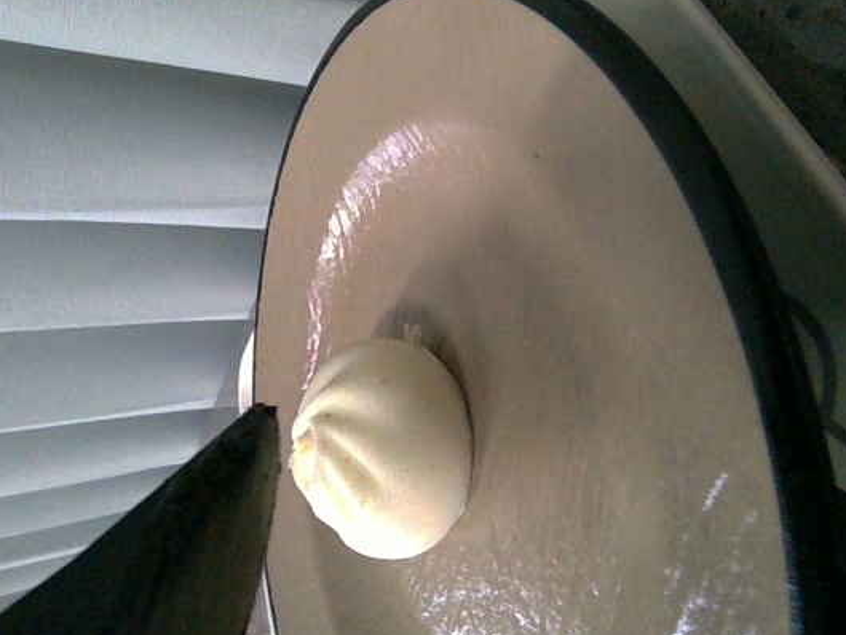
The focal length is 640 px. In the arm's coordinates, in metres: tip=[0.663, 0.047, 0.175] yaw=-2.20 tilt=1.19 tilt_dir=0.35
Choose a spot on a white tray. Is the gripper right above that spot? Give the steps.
White tray: pixel (838, 260)
Going straight down, the gripper lands at: (604, 411)
Offset right in the image ≈ 0.025 m
Offset up in the image ≈ 0.027 m
Image right, in the arm's axes = (cos(yaw), sin(yaw)) = (cos(-2.20), sin(-2.20)) = (-0.589, -0.808)
Image up, in the arm's axes = (-sin(yaw), cos(yaw)) = (0.808, -0.589)
Move = offset right · image right + offset up · image up = 0.025 · (-0.589, -0.808) + 0.027 · (0.808, -0.589) = (0.007, -0.036) m
Target = tip + move = (0.663, 0.047) + (0.007, -0.036) = (0.670, 0.011) m
Distance to move = √(0.007² + (-0.036)²) = 0.037 m
Lined up (within 0.02 m)? 0.037 ≥ 0.02, so no
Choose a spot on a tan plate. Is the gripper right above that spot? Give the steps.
Tan plate: pixel (502, 184)
Going straight down, the gripper lands at: (604, 411)
Offset right in the image ≈ -0.027 m
Offset up in the image ≈ 0.044 m
Image right, in the arm's axes = (cos(yaw), sin(yaw)) = (cos(-2.20), sin(-2.20)) = (-0.589, -0.808)
Image up, in the arm's axes = (-sin(yaw), cos(yaw)) = (0.808, -0.589)
Move = offset right · image right + offset up · image up = -0.027 · (-0.589, -0.808) + 0.044 · (0.808, -0.589) = (0.051, -0.004) m
Target = tip + move = (0.663, 0.047) + (0.051, -0.004) = (0.714, 0.043) m
Distance to move = √(0.051² + (-0.004)²) = 0.051 m
Lined up (within 0.02 m)? 0.051 ≥ 0.02, so no
